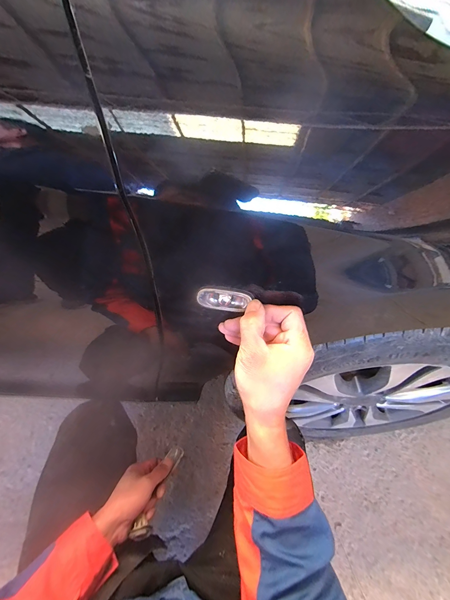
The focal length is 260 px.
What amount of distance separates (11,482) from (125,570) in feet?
1.839

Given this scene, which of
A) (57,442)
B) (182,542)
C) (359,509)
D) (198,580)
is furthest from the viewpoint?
(359,509)

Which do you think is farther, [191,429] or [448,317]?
[191,429]

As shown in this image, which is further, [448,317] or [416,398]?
[416,398]

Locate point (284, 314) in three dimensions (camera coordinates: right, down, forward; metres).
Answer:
(0.066, 0.016, 0.290)

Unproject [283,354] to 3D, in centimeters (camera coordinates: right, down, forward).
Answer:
(6.0, 5.6, 27.1)

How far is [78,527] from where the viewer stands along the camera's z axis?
1.267 ft

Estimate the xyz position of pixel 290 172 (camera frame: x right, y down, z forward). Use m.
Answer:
(0.114, -0.223, 0.462)

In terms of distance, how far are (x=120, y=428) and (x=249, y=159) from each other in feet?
1.958

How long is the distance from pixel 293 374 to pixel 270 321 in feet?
0.207

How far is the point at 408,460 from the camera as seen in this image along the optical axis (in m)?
0.887

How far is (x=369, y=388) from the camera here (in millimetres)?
585

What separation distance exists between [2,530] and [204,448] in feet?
1.791

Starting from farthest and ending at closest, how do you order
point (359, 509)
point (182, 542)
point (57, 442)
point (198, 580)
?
point (359, 509) → point (182, 542) → point (57, 442) → point (198, 580)

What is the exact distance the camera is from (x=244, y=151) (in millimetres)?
446

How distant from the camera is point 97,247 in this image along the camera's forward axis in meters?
0.667

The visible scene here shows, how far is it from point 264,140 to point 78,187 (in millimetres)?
409

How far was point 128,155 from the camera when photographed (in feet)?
1.328

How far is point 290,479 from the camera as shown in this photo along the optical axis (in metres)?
0.282

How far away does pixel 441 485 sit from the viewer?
850 mm

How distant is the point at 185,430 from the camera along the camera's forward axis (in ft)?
2.847

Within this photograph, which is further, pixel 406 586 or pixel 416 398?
pixel 406 586

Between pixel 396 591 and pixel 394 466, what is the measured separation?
0.301 meters
